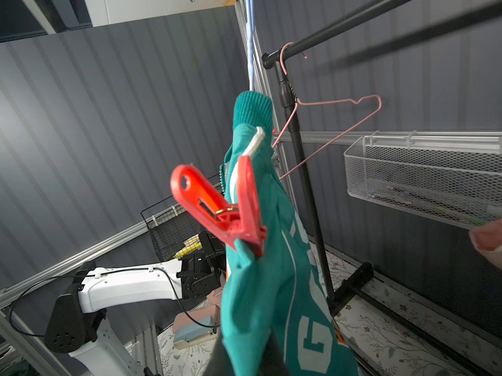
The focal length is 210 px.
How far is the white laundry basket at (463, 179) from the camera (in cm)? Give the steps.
True span ≈ 17.3 cm
Edge pixels: (454, 132), (454, 224)
Span in pixels = 224 - 132 = 92 px
Distance from the camera = focal length * true span / span in pixels = 210 * 17.3 / 92 = 39.5 cm
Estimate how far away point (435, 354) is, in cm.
51.1
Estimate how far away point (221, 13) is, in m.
0.74
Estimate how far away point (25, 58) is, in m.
0.54
